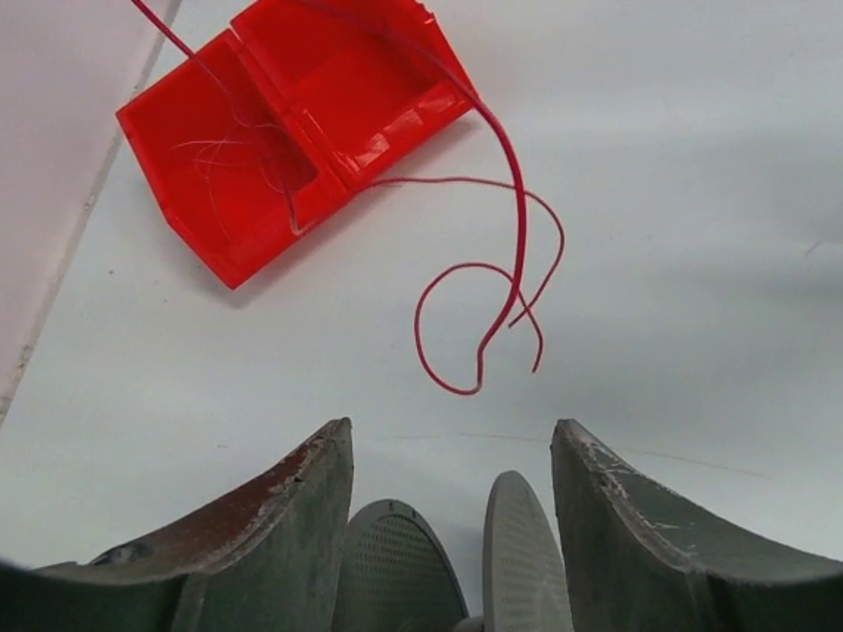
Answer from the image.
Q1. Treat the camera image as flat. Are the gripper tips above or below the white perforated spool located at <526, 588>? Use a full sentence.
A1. In the camera image, the gripper tips are above the white perforated spool located at <526, 588>.

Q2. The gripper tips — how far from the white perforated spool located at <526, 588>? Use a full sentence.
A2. The white perforated spool located at <526, 588> sits 13.1 centimetres from the gripper's fingertips.

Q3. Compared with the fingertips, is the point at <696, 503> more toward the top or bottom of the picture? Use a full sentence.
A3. The point at <696, 503> is nearer the bottom of the picture than the fingertips.

